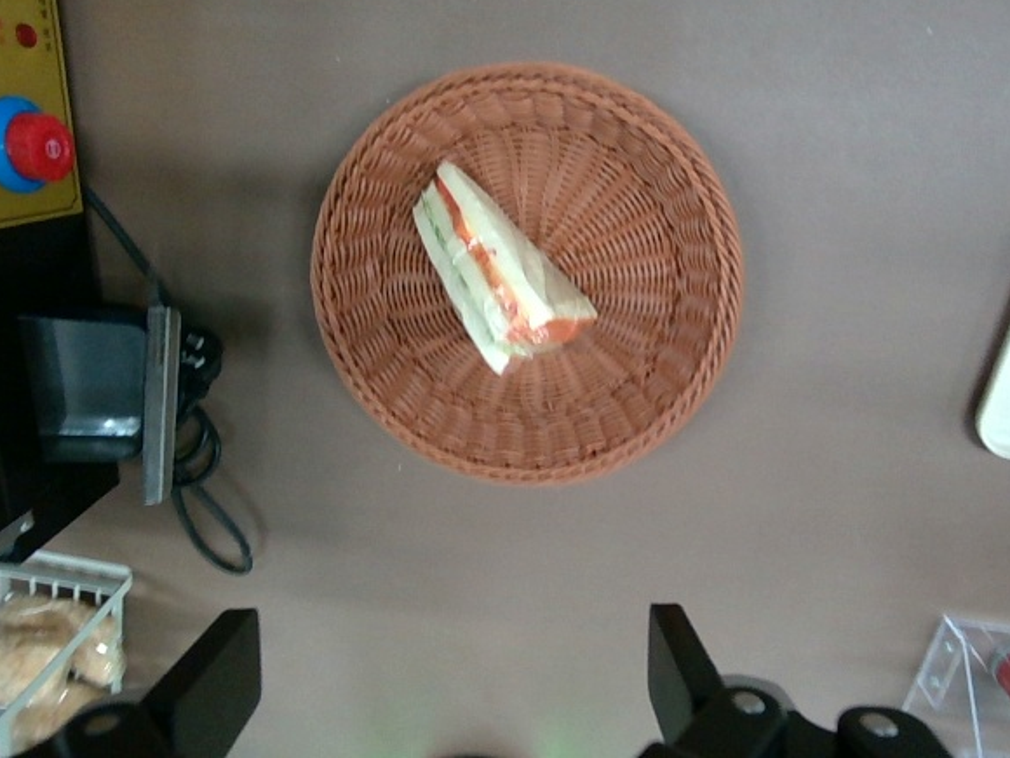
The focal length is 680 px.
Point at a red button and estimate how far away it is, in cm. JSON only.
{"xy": [37, 140], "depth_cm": 41.8}
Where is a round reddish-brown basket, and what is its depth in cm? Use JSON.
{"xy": [594, 173], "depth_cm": 47.1}
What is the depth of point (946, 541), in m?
0.582
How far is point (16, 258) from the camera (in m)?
0.438
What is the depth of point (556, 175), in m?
0.472
